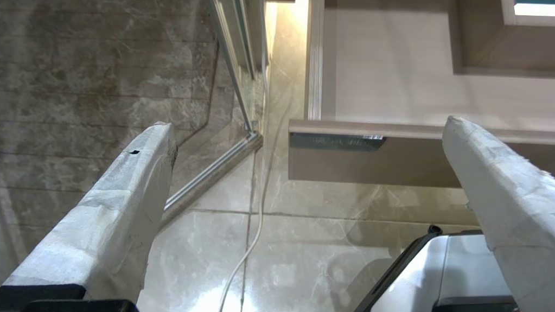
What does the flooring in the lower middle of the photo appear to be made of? It appears to be made of glossy stone or ceramic tiles.
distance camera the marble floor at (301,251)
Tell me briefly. Maybe 68.4 centimeters.
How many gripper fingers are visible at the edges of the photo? Two
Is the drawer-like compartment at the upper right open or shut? Open
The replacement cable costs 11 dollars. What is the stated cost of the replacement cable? The replacement cable costs 11 dollars.
